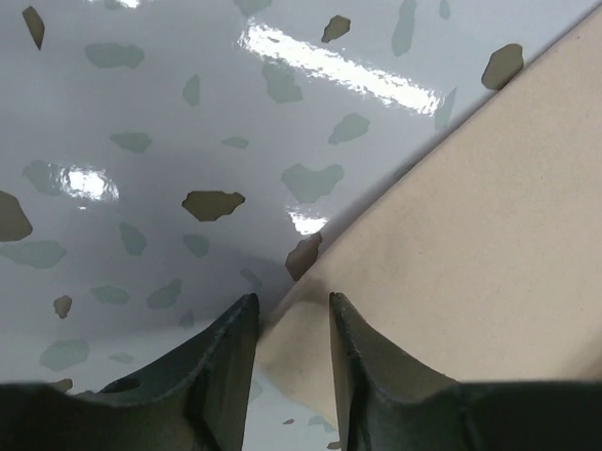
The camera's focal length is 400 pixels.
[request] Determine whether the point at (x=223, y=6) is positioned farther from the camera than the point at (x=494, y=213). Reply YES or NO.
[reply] NO.
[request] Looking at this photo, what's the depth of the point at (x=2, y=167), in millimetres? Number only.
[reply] 112
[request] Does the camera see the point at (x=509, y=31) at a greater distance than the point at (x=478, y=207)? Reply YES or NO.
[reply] NO.
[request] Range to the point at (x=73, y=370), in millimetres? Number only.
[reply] 141
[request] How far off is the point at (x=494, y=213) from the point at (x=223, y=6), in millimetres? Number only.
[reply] 131
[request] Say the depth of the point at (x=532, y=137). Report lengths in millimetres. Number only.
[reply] 159
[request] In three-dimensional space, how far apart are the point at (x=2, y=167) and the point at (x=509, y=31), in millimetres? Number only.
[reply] 167
